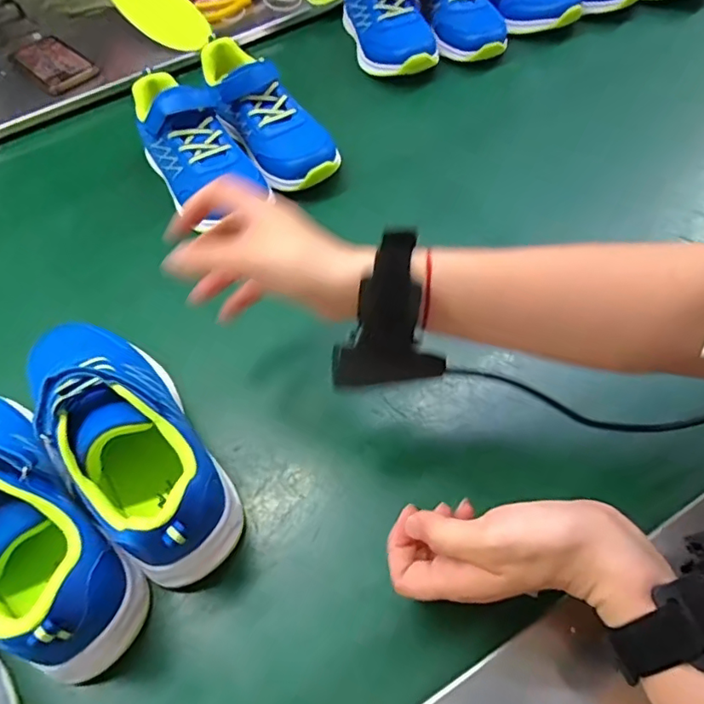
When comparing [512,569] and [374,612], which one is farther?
[374,612]

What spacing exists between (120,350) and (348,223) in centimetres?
28.9

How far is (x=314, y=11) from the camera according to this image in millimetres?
774

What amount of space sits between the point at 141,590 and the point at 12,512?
97 millimetres

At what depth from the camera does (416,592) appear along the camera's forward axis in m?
0.307

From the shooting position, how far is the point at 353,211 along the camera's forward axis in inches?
23.59

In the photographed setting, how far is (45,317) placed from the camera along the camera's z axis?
0.544 metres

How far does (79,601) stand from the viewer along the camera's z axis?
0.999ft

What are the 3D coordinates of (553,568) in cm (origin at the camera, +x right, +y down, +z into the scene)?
(9.7, 10.4, 26.7)

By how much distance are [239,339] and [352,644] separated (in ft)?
0.835

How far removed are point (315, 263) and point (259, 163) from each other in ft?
1.016

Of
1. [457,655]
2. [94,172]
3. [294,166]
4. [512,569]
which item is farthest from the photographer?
[94,172]

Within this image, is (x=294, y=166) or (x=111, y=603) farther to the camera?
(x=294, y=166)

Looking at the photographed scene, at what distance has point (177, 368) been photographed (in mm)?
460

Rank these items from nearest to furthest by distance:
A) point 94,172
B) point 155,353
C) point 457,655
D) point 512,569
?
point 512,569 → point 457,655 → point 155,353 → point 94,172

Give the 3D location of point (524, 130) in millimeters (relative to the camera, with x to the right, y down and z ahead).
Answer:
(203, -260, 632)

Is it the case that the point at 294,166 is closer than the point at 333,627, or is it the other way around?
the point at 333,627

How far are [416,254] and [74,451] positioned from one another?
251mm

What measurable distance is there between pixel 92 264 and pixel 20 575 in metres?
0.329

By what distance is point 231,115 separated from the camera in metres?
0.570

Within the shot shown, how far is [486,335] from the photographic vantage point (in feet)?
1.108

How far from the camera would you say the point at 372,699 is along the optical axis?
12.30 inches

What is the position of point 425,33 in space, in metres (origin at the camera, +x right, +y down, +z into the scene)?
(0.089, -0.389, 0.650)
